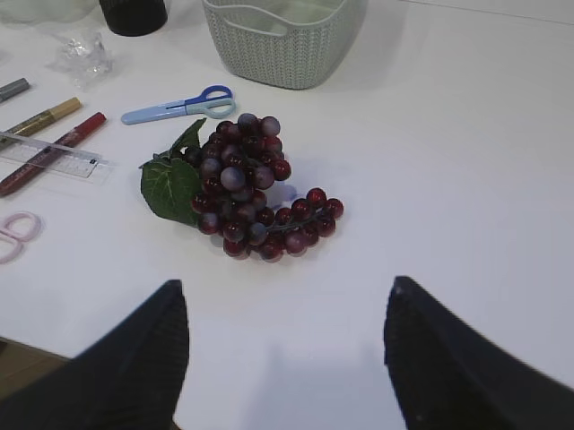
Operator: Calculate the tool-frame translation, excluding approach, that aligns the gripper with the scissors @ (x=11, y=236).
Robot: 23.5 cm to the left and 11.8 cm down
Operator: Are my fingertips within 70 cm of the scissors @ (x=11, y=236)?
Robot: Yep
